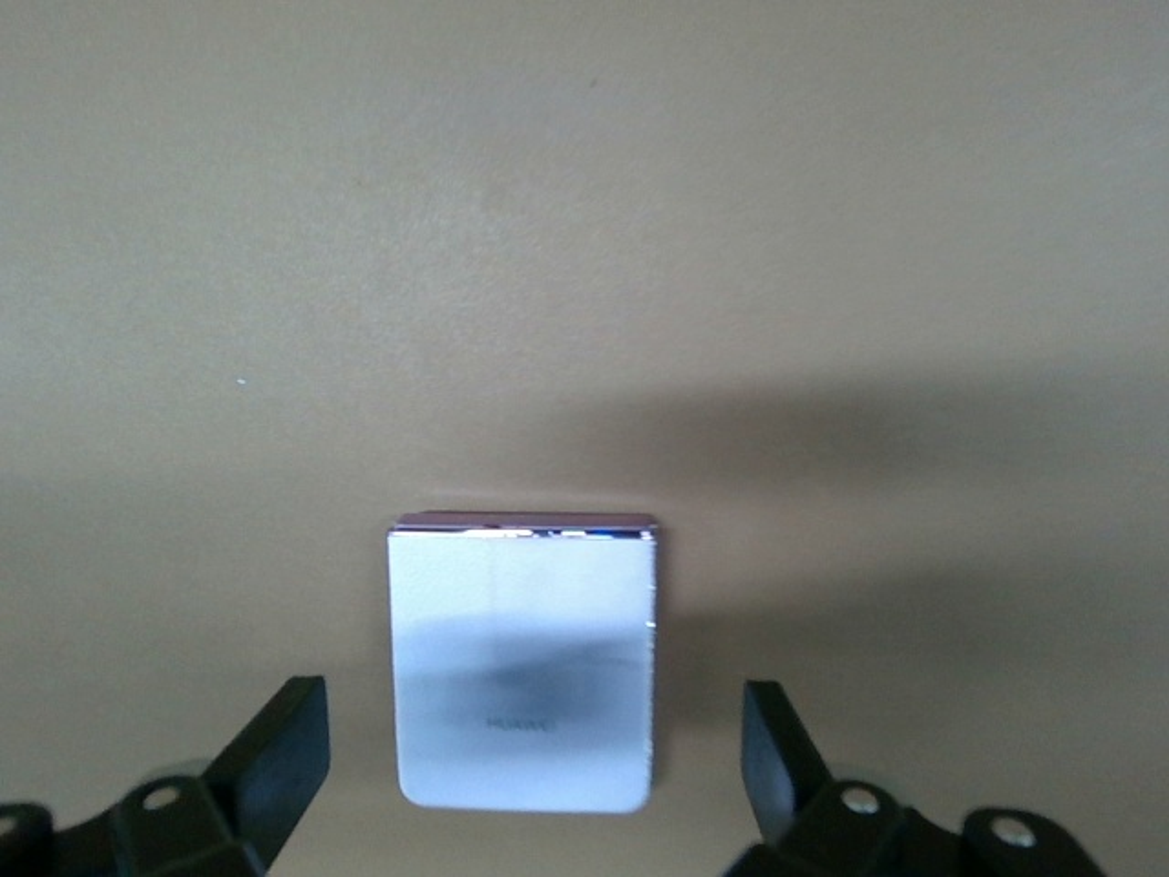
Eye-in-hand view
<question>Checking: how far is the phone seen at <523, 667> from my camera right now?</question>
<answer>7.8in from the camera.</answer>
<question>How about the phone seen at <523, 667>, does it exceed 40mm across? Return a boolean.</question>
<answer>True</answer>
